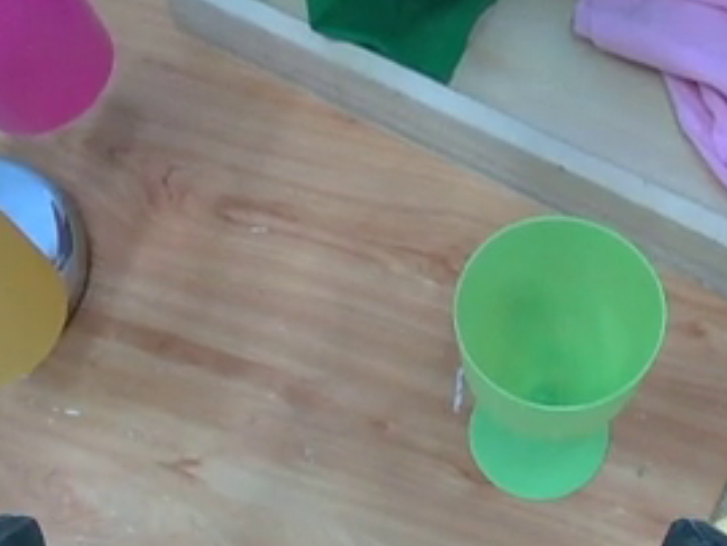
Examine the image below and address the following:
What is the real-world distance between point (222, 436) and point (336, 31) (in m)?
0.24

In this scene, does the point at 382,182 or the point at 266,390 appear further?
the point at 382,182

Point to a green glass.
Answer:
[558, 350]

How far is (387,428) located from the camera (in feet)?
1.88

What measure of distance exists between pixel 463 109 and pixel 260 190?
0.443ft

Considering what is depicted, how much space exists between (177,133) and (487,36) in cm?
20.2

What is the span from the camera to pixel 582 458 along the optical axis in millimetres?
552

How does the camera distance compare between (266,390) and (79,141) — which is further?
(79,141)

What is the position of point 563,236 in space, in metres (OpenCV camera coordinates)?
(0.083, -0.014, 0.440)

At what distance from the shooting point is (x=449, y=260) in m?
0.61

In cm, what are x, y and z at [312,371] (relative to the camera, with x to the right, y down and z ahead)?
(-2.9, 5.6, 59.4)

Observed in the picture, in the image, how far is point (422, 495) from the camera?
555 millimetres

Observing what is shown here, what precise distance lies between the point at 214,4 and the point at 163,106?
0.08 m

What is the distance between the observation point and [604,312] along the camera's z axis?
0.47 metres

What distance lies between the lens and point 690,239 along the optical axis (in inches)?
21.94

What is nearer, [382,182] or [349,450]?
[349,450]

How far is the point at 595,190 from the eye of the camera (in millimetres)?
573

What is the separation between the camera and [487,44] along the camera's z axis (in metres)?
0.67
